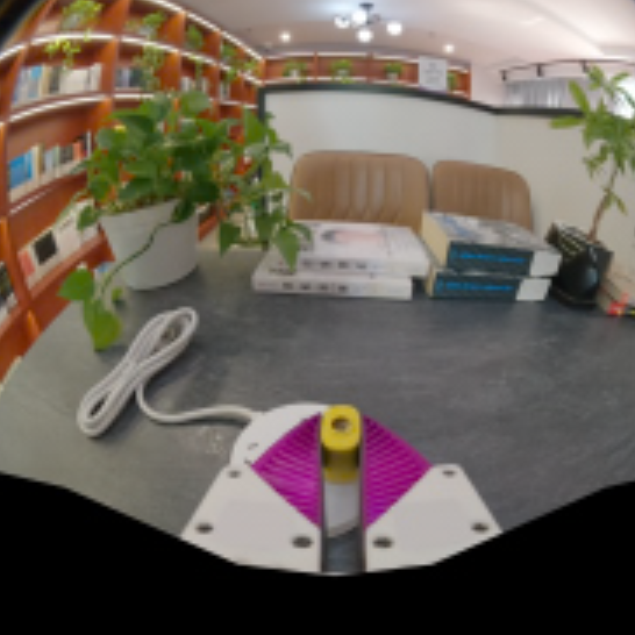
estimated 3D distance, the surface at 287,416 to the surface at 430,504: 14 centimetres.
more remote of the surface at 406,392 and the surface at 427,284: The surface at 427,284.
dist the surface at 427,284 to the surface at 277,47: 491 centimetres.
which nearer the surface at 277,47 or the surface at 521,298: The surface at 521,298.
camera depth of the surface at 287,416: 21 centimetres.
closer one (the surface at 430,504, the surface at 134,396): The surface at 430,504.
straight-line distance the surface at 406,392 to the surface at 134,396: 26 centimetres.
